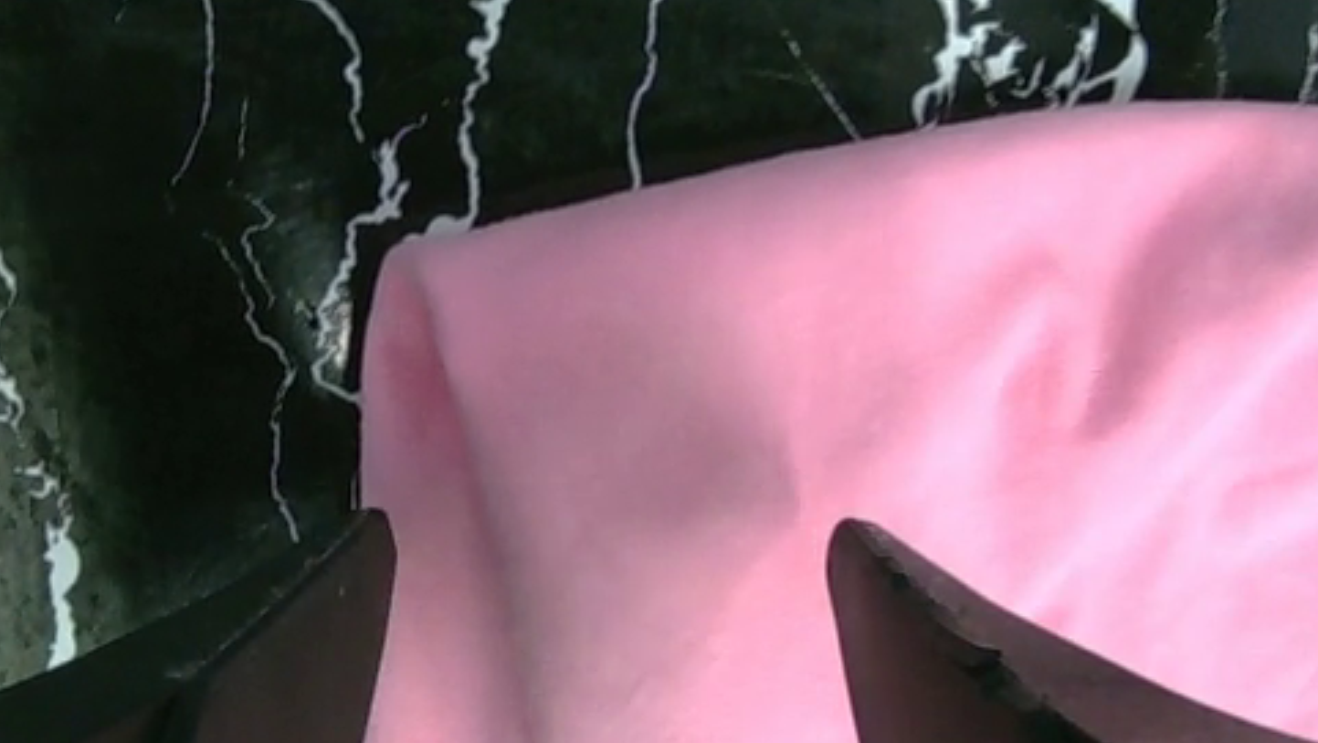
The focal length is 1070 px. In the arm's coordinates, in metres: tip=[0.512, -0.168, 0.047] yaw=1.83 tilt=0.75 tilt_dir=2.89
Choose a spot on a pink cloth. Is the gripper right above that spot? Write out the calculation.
Pink cloth: pixel (1152, 363)
Spot straight below the gripper: (609, 546)
Offset right in the picture: about 0.103 m
Offset up in the picture: about 0.020 m
Picture right, in the arm's axes = (cos(yaw), sin(yaw)) = (cos(1.83), sin(1.83)) = (-0.256, 0.967)
Picture up, in the arm's axes = (-sin(yaw), cos(yaw)) = (-0.967, -0.256)
Move = offset right * picture right + offset up * picture up = 0.103 * (-0.256, 0.967) + 0.020 * (-0.967, -0.256) = (-0.046, 0.094) m
New position = tip + move = (0.512, -0.168) + (-0.046, 0.094) = (0.466, -0.074) m
Length of the move = sqrt((-0.046)^2 + 0.094^2) = 0.105 m
Lined up (within 0.02 m)? 0.105 >= 0.02, so no
